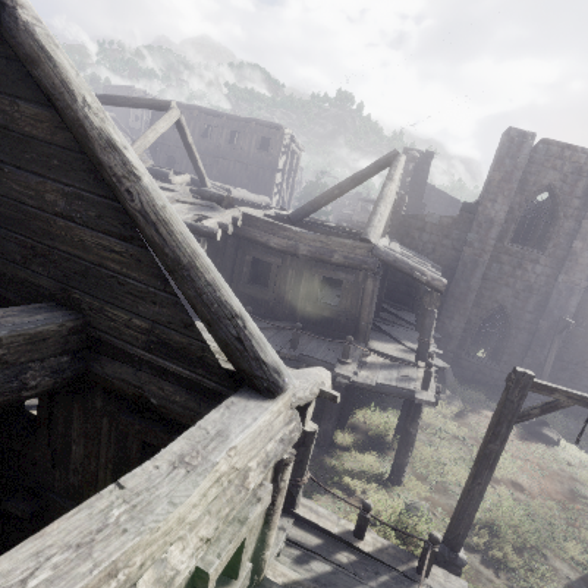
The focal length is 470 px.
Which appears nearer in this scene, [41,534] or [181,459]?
[41,534]

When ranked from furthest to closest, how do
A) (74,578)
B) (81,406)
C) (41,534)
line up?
(81,406) → (41,534) → (74,578)

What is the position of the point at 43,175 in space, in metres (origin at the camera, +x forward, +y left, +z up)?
(5.30, 2.76, 1.27)

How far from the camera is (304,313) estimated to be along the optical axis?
50.2 feet

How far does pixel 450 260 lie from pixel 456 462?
40.5ft

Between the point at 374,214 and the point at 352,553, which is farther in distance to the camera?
the point at 374,214

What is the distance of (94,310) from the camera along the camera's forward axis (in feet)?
17.1

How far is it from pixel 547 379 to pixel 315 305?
1597cm

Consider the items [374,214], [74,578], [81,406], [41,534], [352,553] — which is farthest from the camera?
[374,214]

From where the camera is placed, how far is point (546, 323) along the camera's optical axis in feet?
77.4

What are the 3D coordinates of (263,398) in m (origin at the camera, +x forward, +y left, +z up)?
(4.43, 0.30, -1.02)

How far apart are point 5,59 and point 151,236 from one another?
266 cm

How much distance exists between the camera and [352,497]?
1097cm

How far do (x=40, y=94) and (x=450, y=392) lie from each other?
19012 mm

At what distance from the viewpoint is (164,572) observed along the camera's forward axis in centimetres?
278

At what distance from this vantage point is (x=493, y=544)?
11227 mm

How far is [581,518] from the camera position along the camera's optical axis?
1327 centimetres

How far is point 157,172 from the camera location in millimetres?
23241

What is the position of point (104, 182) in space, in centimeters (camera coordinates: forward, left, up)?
(504, 198, 113)

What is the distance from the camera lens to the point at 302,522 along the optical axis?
300 inches

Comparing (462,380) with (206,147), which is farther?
(206,147)

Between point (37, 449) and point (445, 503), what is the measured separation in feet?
35.7

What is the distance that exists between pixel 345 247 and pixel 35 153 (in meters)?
10.5
